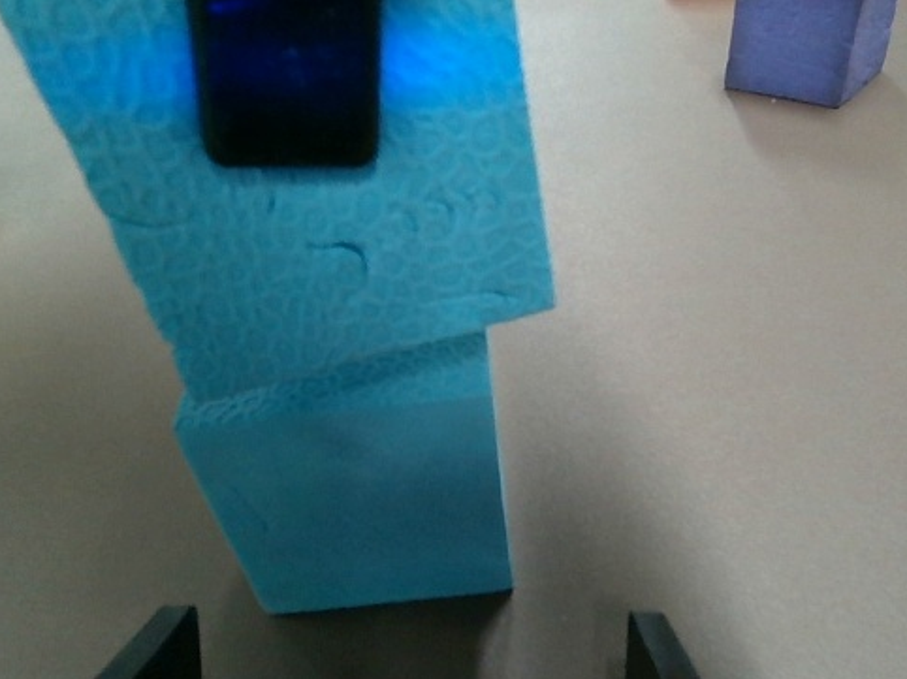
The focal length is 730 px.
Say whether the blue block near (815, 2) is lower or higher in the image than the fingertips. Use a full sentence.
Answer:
The blue block near (815, 2) is higher in the image.
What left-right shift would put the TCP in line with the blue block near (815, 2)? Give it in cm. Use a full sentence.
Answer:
The lateral move that lines the hand up with the blue block near (815, 2) is 17.2 cm to the right.
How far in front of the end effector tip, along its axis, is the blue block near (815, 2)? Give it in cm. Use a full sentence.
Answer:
The along-axis distance from the fingertips to the blue block near (815, 2) works out to 19.1 cm.
